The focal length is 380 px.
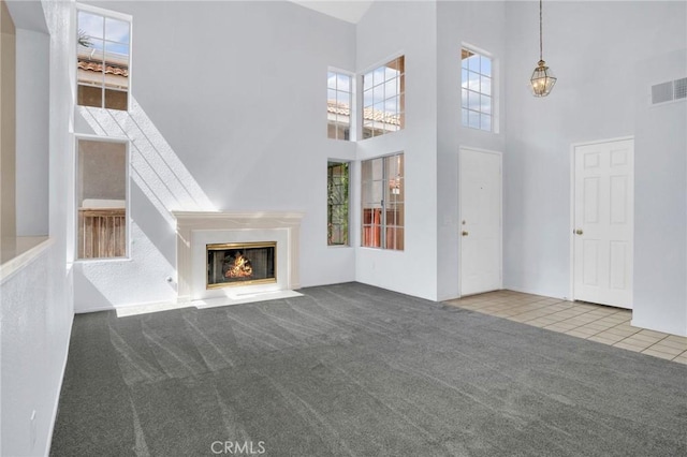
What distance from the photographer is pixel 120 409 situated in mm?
2258

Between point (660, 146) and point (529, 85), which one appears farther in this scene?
point (529, 85)

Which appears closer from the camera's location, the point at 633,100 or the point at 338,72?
the point at 633,100

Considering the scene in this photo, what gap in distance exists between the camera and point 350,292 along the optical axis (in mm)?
5668

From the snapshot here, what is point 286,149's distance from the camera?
5852 millimetres

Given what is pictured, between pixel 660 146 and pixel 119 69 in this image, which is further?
pixel 119 69

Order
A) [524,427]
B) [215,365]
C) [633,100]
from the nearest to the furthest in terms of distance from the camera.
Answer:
[524,427], [215,365], [633,100]

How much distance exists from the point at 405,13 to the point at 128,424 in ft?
19.3

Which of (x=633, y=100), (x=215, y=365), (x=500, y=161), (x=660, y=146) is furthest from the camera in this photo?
(x=500, y=161)

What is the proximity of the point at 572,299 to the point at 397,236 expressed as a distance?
2521 mm

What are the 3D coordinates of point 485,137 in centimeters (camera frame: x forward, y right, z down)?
(565, 214, -136)

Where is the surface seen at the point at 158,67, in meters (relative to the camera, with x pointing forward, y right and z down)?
(4.84, -2.39, -2.08)

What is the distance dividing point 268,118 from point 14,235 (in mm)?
4119

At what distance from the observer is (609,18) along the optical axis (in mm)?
4680

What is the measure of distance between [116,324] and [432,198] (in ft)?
13.2

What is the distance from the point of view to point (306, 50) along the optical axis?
6055 mm

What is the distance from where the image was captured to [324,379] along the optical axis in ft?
8.78

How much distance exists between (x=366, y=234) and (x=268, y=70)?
119 inches

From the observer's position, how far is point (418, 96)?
5.32 m

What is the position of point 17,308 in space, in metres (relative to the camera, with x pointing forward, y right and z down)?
(1.25, -1.08, 0.27)

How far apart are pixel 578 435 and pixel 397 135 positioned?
4494mm

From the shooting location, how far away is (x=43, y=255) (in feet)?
5.83

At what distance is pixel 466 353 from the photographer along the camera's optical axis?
3.20 m
